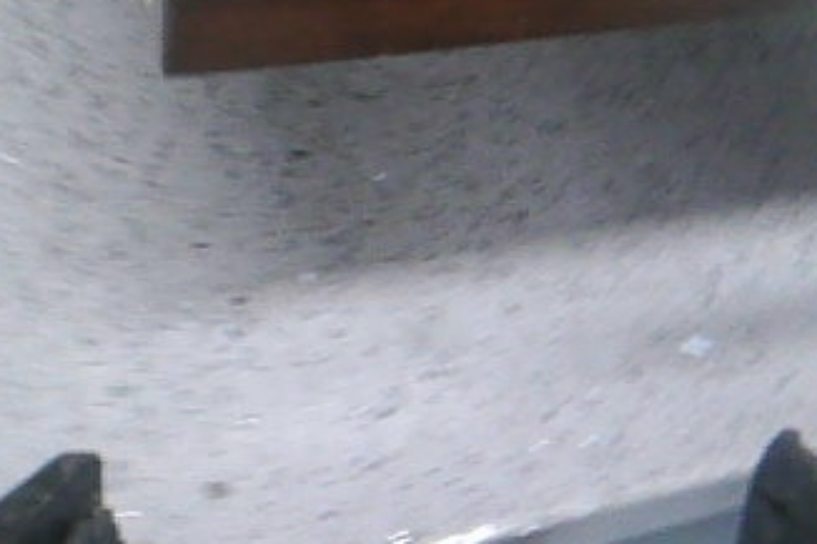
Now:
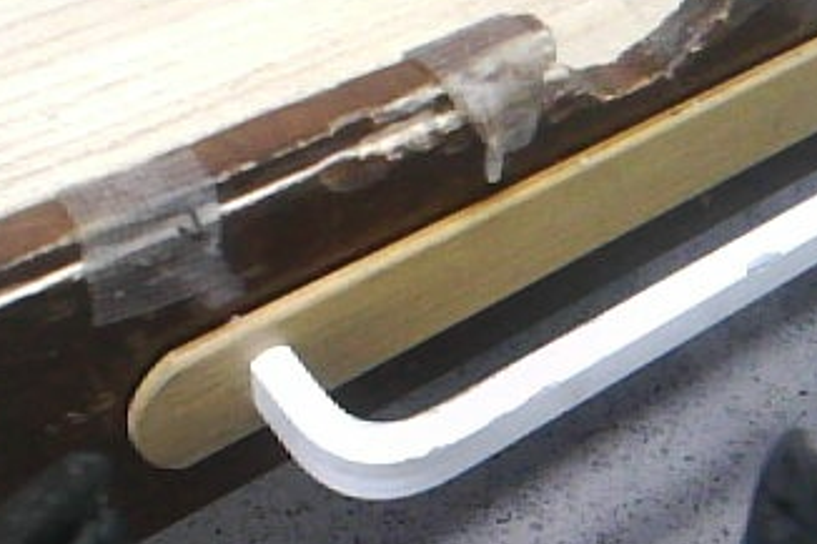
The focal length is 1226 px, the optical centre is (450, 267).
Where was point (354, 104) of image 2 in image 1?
out of view
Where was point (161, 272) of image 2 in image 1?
out of view
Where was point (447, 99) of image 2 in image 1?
out of view
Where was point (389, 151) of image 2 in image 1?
out of view
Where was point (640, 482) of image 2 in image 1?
out of view
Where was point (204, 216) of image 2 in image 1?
out of view
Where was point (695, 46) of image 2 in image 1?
out of view
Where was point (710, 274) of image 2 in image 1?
out of view
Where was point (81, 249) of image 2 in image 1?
out of view
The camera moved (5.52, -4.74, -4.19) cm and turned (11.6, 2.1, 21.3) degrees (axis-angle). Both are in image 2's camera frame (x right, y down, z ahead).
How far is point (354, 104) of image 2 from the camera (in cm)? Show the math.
In image 1: out of view, so can't triangulate
Depth by eye ≈ 18.3 cm
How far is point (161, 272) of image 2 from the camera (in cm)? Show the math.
In image 1: out of view, so can't triangulate
Depth by eye ≈ 17.2 cm
